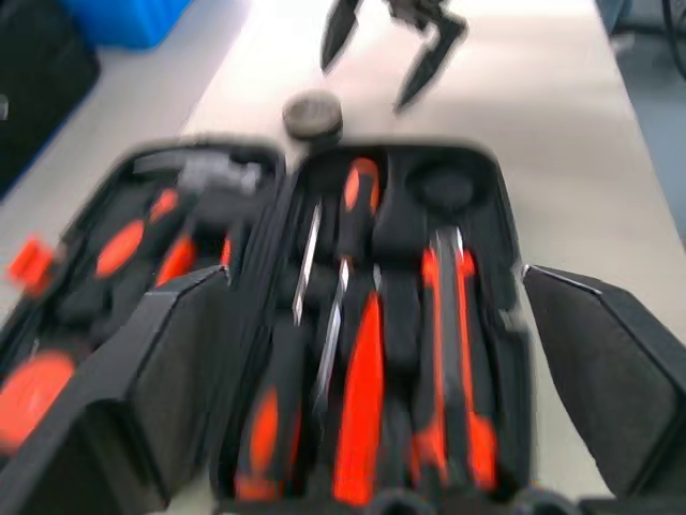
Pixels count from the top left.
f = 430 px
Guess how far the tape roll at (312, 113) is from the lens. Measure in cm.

Looks like 36.9 centimeters.

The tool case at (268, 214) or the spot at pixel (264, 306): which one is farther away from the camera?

That's the tool case at (268, 214).

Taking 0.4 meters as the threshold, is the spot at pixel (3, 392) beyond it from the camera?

nope

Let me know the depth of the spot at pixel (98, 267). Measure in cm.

The spot at pixel (98, 267) sits about 26.3 centimeters away.

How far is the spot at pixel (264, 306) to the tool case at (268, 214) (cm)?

6.9 centimeters

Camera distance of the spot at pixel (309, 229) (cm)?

The depth is 27.8 centimeters.

